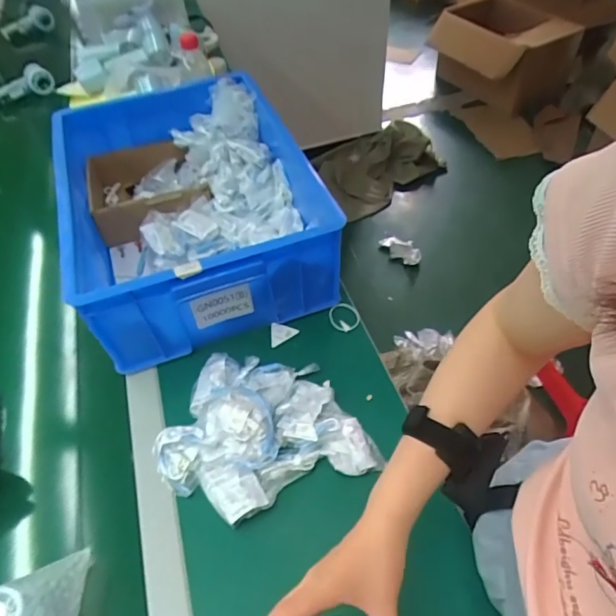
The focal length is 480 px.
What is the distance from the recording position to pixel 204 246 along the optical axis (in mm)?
731

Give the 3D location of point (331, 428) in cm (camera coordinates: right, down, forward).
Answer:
(2.9, 14.5, 57.5)

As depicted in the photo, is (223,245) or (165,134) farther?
(165,134)

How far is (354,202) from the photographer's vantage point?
6.562ft

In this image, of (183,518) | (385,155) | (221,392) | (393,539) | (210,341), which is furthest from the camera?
(385,155)

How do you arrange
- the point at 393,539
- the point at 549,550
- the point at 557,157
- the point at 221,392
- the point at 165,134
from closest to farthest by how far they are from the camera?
1. the point at 549,550
2. the point at 393,539
3. the point at 221,392
4. the point at 165,134
5. the point at 557,157

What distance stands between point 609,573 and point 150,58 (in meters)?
1.108

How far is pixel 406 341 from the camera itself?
1.500 metres

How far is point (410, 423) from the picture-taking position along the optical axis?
1.342 feet

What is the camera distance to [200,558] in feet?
1.703

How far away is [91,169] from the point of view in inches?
33.11

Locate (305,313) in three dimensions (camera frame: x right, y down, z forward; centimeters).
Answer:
(-0.3, 0.8, 70.4)

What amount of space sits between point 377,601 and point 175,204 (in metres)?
0.642

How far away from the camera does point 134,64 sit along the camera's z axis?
3.343ft

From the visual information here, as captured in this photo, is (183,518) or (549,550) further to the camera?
(183,518)

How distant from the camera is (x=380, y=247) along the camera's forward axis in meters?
1.820

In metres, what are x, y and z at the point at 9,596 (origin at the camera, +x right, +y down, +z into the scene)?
(-0.277, 0.268, 0.445)

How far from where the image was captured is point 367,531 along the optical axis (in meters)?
0.374

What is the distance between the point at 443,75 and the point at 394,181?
99.9 centimetres

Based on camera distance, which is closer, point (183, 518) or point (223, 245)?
point (183, 518)

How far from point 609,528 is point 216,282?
0.453m

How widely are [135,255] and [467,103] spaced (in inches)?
92.37

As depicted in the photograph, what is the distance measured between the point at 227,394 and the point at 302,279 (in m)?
0.187
